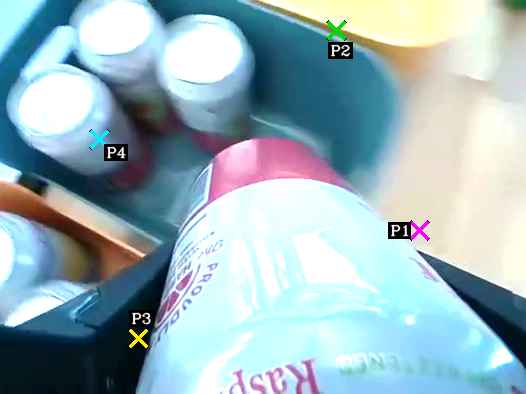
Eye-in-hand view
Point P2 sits 25.7cm from the camera.
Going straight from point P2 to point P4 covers 18.8cm.
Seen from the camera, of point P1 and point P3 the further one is point P1.
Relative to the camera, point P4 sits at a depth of 24.9cm.
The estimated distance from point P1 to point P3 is 32.0cm.
